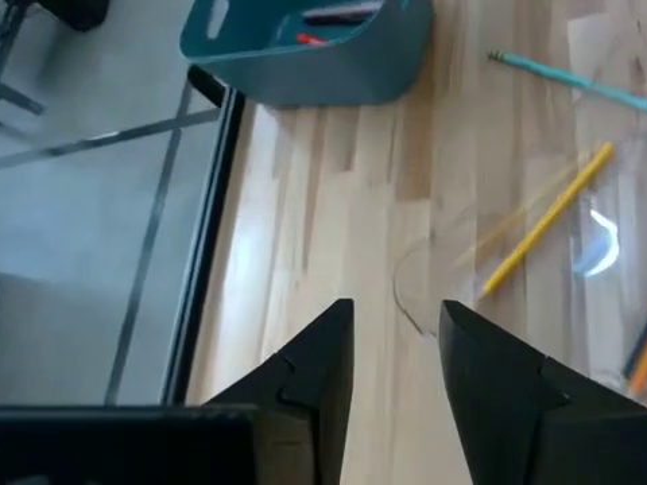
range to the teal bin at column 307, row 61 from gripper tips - 38.6 cm
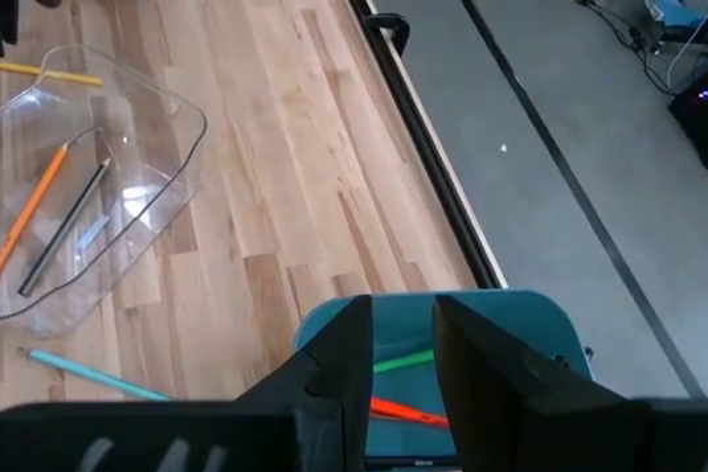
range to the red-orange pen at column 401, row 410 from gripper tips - 37.9 cm
